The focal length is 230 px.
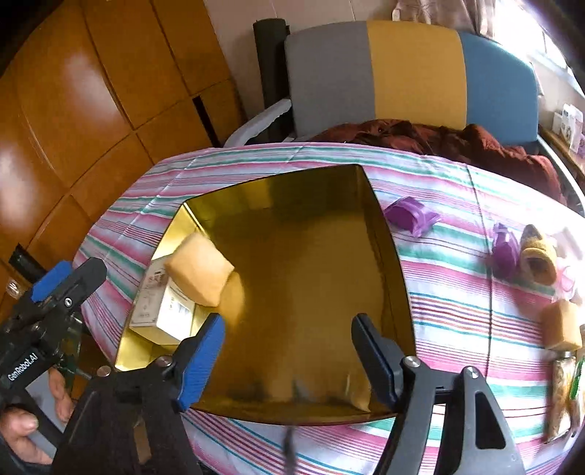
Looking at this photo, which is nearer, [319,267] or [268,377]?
[268,377]

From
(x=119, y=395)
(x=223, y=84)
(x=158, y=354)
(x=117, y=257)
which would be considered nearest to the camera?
(x=119, y=395)

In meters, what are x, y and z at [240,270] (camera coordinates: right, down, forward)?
(-0.057, 0.019, 0.270)

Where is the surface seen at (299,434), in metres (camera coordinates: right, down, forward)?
(0.010, 0.149, 0.144)

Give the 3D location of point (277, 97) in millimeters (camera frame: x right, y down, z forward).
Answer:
(-49, -778, 913)

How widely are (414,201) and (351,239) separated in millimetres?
95

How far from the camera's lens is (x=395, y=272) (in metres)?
0.18

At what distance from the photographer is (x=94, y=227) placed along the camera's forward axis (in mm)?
561

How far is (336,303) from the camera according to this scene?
214mm

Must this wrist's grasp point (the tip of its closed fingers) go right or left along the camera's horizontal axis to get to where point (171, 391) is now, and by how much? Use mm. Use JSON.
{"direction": "left", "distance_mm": 39}

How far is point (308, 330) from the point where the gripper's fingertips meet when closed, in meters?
0.09

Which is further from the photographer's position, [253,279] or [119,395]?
[253,279]

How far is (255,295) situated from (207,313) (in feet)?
0.20

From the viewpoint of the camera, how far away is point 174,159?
661 mm

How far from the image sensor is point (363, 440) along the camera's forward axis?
0.418 feet

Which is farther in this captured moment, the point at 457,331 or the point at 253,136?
the point at 253,136

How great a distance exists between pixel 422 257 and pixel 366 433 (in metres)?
0.19

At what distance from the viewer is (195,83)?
2.849ft

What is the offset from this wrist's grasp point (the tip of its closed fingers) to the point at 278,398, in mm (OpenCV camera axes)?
(-9, 89, 40)

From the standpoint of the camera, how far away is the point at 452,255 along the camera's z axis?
0.21 m

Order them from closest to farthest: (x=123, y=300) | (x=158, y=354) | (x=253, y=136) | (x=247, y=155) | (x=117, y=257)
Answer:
(x=158, y=354) < (x=123, y=300) < (x=117, y=257) < (x=247, y=155) < (x=253, y=136)

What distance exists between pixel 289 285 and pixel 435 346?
0.535 ft

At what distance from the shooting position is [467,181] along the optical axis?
0.28m

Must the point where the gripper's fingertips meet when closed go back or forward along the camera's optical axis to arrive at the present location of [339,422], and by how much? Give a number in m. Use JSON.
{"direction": "back", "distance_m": 0.020}

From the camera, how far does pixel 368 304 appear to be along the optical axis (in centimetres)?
20.4

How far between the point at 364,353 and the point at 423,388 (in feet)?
0.12

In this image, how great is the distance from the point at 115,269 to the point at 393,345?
0.48 metres
